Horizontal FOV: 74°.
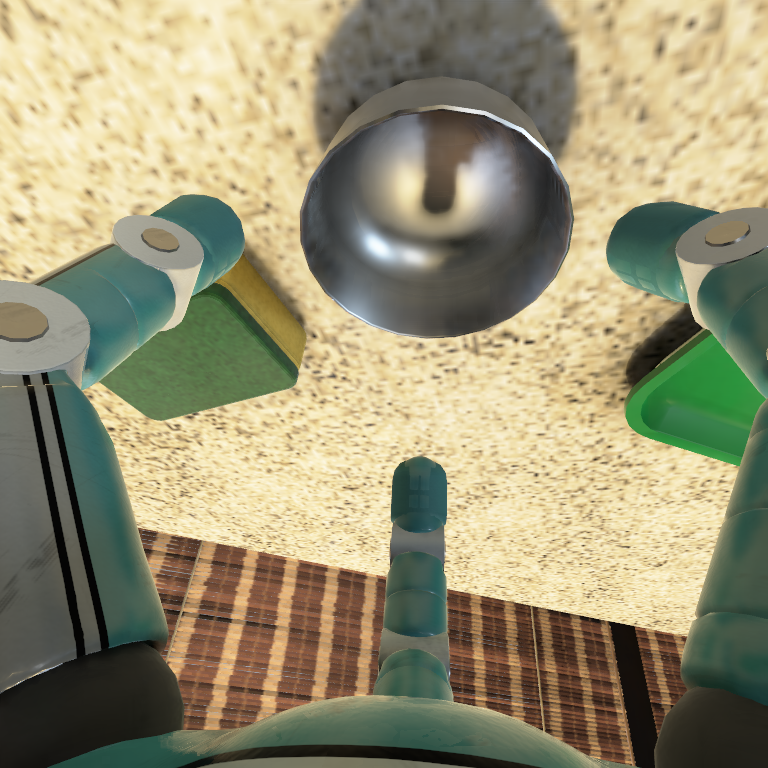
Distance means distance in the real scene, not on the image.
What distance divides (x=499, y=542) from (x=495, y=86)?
14.78 inches

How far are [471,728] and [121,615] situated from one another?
0.123ft

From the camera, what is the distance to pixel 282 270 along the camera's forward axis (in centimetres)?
22.7

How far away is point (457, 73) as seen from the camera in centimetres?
16.0

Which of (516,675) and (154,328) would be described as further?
(516,675)

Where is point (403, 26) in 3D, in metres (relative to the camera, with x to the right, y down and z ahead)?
(0.006, -0.106, 0.151)

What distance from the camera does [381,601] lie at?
1043 mm

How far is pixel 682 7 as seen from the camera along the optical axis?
14.3 cm

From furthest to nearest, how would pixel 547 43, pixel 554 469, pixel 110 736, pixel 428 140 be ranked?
pixel 554 469, pixel 428 140, pixel 547 43, pixel 110 736

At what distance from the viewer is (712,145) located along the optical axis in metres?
0.172

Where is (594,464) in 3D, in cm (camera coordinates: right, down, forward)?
(13.9, 5.3, 33.6)

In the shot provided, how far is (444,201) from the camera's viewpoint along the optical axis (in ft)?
0.634

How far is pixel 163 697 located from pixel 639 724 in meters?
1.433

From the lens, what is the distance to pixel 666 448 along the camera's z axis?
315mm

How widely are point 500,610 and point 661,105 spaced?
45.25 inches

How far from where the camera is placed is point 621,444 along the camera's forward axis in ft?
1.034

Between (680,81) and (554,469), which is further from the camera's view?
(554,469)

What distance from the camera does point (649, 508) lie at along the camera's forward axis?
0.379 metres

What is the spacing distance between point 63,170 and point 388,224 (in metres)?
0.127

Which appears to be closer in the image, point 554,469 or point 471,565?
point 554,469

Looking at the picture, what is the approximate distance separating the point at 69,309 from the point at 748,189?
0.216m

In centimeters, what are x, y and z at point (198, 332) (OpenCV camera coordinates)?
(-7.8, -2.2, 21.5)

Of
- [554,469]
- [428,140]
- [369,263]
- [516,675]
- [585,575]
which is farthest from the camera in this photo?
[516,675]
